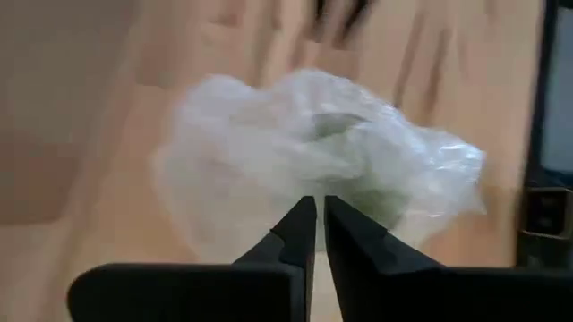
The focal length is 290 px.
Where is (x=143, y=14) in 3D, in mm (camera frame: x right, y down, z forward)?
(-160, -165, 316)

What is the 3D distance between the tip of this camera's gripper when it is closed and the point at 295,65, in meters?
0.238

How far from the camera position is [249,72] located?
1.015 feet

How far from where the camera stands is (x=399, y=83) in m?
0.312

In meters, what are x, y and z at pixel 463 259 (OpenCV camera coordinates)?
(0.172, 0.094, 0.283)

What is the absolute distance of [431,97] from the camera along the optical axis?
31.1cm

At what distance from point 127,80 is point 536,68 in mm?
447

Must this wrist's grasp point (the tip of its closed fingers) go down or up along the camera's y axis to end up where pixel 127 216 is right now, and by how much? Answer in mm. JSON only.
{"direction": "down", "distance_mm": 32}

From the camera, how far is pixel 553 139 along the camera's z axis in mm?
305

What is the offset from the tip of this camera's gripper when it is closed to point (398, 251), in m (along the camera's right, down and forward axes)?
(0.015, 0.001, -0.043)

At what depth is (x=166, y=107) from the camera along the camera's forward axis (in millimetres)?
301

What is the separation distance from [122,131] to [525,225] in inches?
16.01

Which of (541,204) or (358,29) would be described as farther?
(358,29)

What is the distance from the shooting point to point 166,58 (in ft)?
1.015

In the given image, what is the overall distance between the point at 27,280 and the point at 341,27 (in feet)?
1.324

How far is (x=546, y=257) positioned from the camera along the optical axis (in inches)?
9.82

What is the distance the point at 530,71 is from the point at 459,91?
0.085m

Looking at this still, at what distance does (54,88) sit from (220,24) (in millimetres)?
186

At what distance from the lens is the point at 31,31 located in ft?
0.995

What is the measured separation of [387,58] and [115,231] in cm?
33.2

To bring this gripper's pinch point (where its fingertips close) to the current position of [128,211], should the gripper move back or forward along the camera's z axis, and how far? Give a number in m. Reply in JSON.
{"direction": "forward", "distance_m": 0.172}

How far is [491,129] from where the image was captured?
30.7cm

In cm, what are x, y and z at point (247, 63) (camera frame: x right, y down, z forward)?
(-4.5, -10.8, 31.1)

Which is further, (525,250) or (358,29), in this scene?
(358,29)
